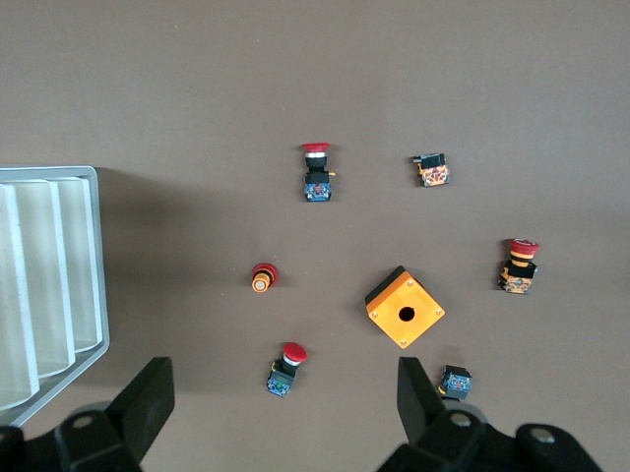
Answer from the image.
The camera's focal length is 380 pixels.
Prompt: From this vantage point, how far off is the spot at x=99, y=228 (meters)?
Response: 0.560

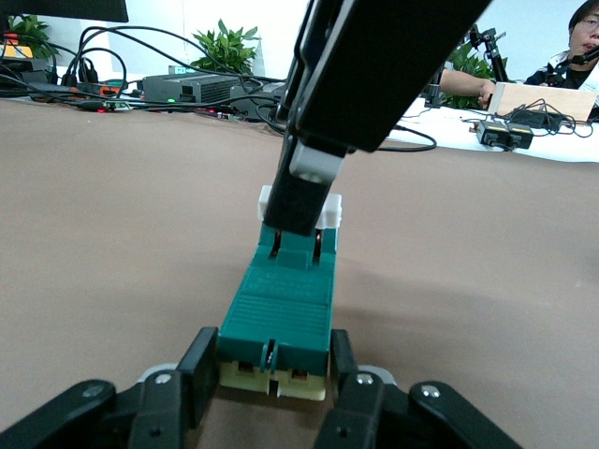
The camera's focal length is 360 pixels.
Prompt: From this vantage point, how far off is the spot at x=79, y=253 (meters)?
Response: 0.235

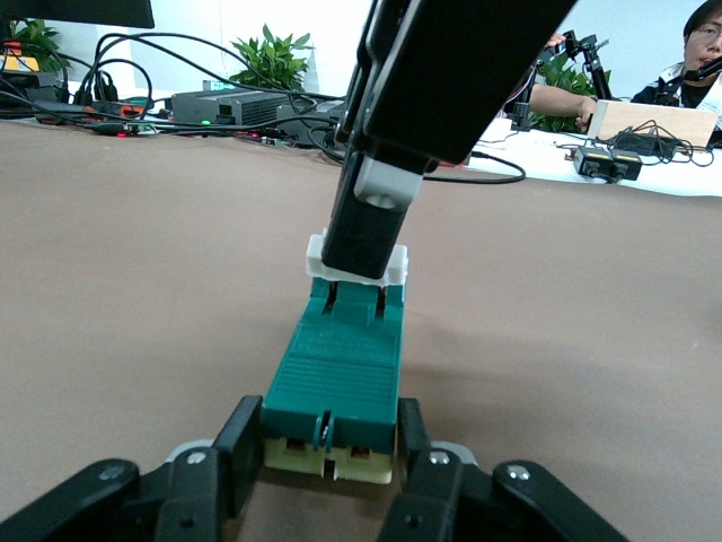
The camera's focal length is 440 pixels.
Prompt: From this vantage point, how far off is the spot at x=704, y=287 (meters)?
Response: 0.320

